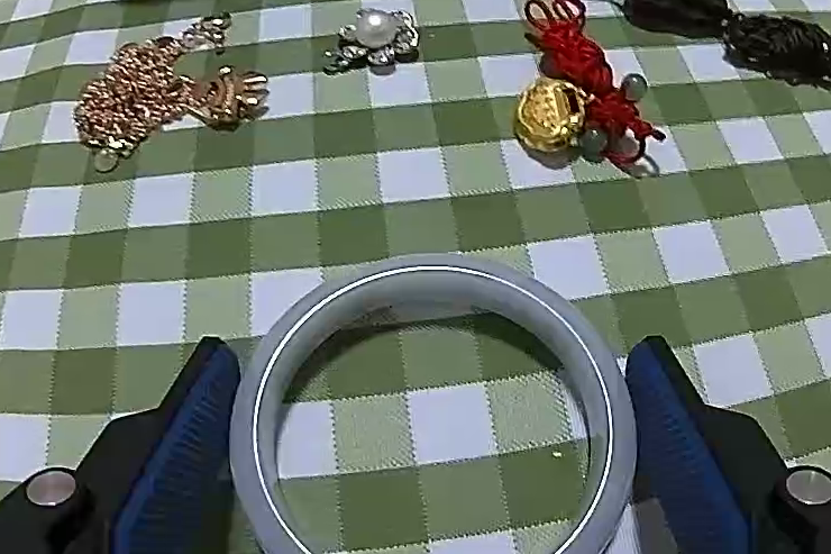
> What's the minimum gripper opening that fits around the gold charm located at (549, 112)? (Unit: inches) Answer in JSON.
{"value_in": 0.6}
